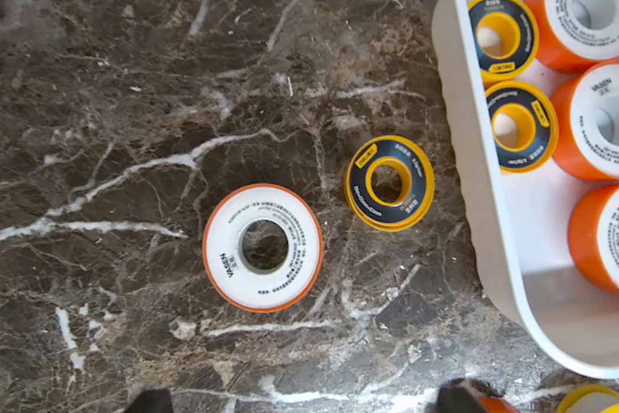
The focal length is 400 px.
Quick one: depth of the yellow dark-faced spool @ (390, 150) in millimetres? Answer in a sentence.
The yellow dark-faced spool @ (390, 150) appears at a camera distance of 251 millimetres.
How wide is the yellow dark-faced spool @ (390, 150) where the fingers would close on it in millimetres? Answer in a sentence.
In reality, the yellow dark-faced spool @ (390, 150) is 57 millimetres wide.
